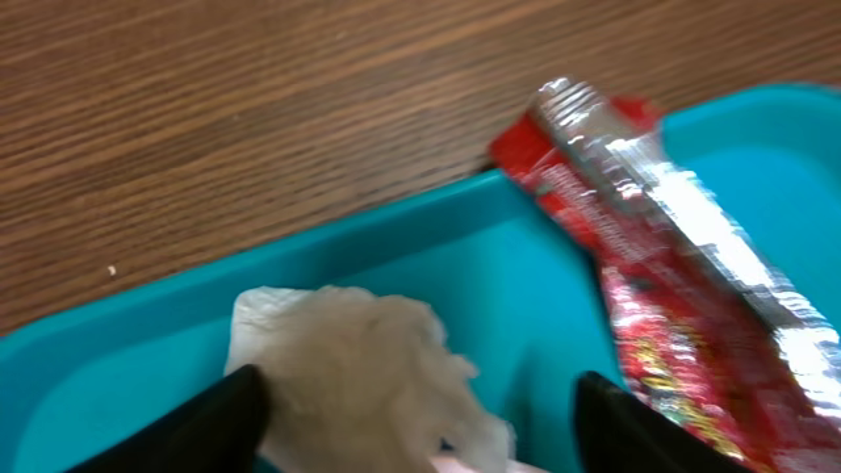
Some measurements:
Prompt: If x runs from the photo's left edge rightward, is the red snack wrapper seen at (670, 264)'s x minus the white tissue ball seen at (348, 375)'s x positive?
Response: Yes.

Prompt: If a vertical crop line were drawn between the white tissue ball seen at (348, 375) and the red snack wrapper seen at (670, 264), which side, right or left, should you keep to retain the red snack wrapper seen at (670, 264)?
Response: Right.

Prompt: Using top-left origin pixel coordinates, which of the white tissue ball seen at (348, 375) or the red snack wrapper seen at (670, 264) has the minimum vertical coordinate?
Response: The red snack wrapper.

